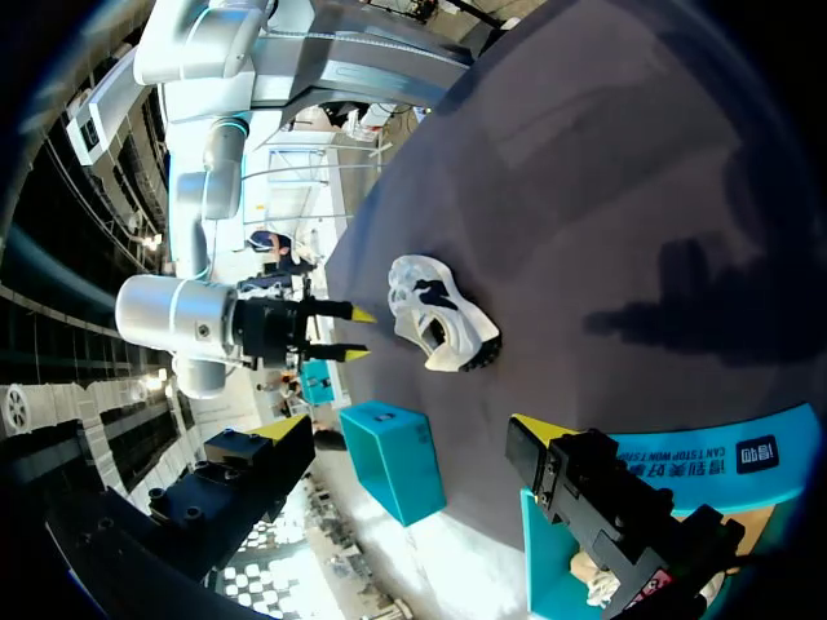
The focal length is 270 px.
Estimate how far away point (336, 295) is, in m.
1.158
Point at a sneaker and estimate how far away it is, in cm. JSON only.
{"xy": [439, 311], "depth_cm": 42.9}
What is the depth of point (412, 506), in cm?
58.3
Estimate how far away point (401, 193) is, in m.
0.608
